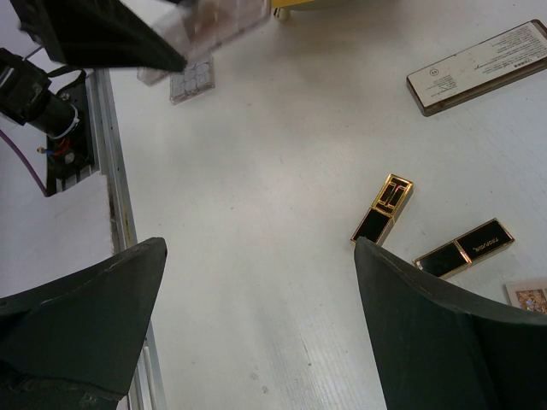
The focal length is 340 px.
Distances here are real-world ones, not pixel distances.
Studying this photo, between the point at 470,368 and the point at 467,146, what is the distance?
0.989 ft

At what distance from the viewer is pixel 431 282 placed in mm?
96

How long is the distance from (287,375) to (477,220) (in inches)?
8.51

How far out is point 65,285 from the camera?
9.0 cm

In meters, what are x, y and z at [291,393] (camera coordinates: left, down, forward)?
(-0.015, 0.162, 0.294)

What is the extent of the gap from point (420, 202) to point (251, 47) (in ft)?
1.066

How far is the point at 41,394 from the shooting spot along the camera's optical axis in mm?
73

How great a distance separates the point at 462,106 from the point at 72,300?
36.5 centimetres

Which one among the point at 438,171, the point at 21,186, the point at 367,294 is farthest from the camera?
the point at 21,186

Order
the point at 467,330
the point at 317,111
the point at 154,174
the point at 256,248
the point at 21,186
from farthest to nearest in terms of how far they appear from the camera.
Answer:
the point at 21,186
the point at 154,174
the point at 317,111
the point at 256,248
the point at 467,330

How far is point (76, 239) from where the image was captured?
0.466 meters

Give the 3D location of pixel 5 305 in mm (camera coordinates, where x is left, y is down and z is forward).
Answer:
(60, 21, 74)

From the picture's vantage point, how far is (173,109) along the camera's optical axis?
19.26 inches

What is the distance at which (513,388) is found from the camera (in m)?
0.058

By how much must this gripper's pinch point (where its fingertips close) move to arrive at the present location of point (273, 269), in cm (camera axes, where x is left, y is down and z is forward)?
(-0.5, 4.4, 19.3)

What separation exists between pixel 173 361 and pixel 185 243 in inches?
5.02

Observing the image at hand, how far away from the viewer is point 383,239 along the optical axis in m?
0.303

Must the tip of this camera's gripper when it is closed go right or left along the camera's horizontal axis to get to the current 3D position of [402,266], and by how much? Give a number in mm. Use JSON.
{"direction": "right", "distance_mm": 49}

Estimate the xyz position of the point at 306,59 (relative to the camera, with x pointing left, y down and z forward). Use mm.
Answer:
(-42, -194, 428)

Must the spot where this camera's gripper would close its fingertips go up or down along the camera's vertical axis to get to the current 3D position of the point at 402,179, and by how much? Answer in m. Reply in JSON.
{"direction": "up", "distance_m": 0.044}

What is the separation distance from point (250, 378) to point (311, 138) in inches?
10.14

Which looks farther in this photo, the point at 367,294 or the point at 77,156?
the point at 77,156

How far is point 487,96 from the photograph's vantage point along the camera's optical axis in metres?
0.324

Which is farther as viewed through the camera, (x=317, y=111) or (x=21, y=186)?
(x=21, y=186)

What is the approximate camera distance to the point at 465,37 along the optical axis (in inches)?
13.99

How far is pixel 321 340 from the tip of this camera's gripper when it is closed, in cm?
18.8

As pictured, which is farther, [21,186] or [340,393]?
[21,186]
